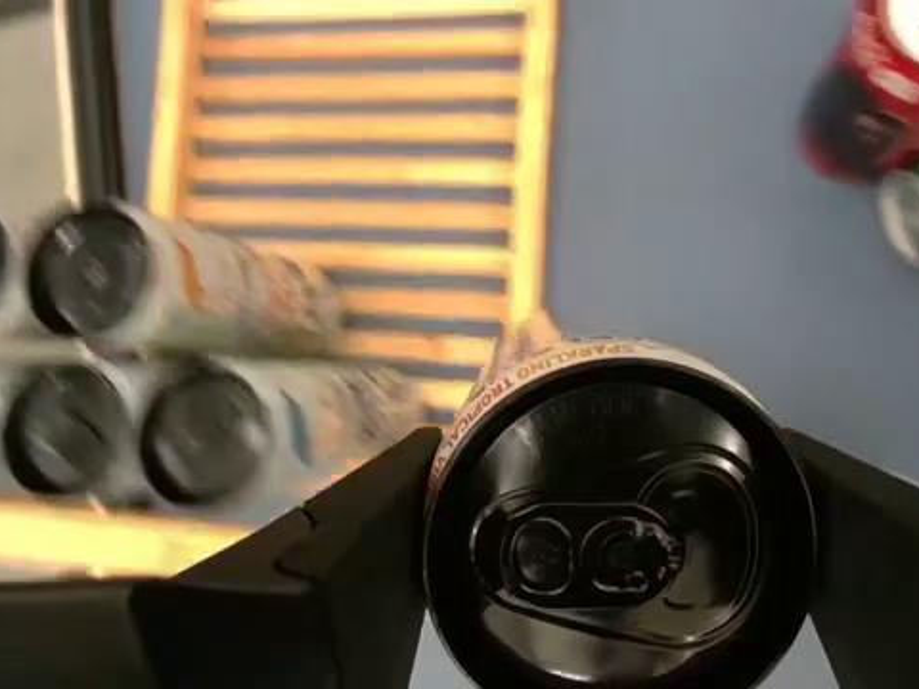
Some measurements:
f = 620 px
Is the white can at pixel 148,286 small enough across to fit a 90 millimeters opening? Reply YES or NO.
YES
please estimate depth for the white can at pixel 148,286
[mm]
240 millimeters
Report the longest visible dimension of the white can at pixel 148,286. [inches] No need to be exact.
6 inches
